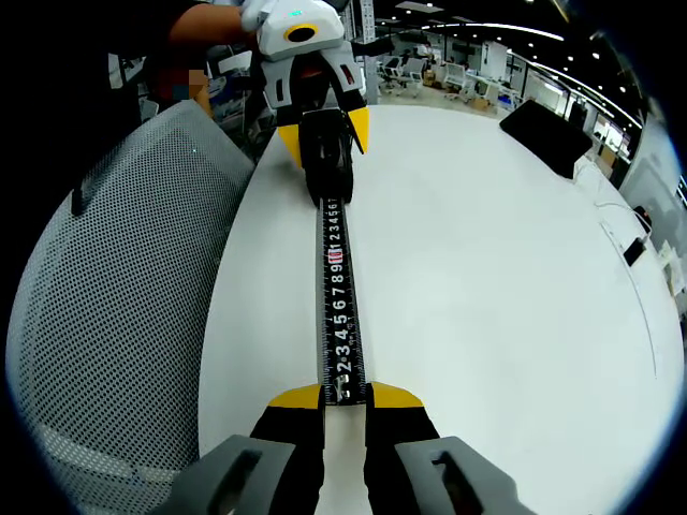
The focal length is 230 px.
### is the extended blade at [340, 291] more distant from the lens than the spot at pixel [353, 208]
No.

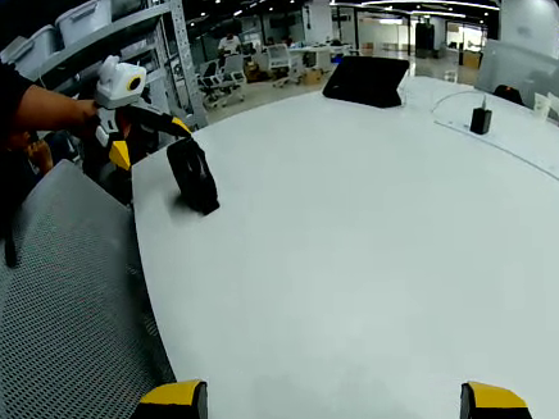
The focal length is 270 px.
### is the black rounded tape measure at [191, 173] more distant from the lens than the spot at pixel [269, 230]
Yes.

